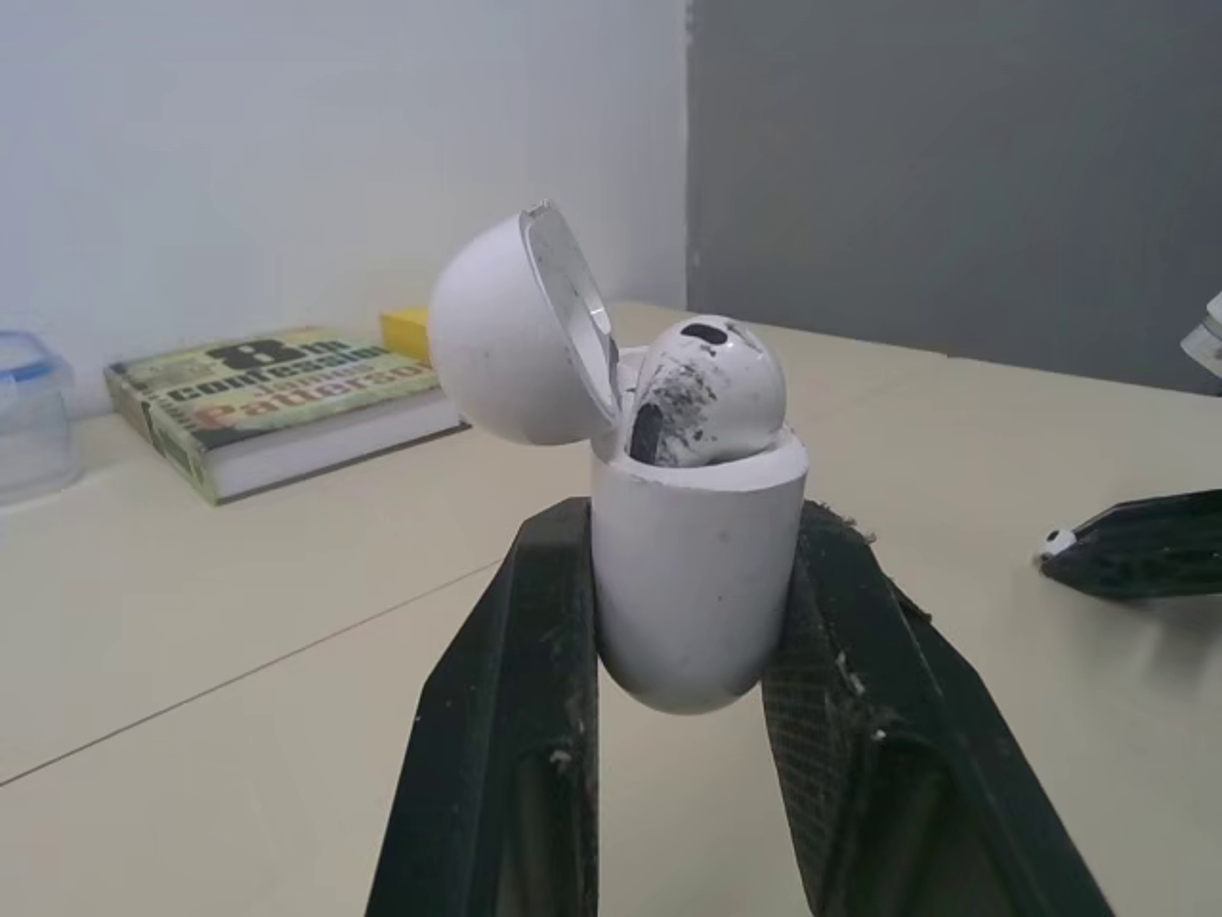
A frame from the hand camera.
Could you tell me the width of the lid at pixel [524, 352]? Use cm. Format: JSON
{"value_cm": 1.7}
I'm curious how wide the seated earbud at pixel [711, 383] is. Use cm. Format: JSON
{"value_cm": 1.4}
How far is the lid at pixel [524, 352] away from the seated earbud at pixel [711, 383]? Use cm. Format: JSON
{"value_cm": 1.7}
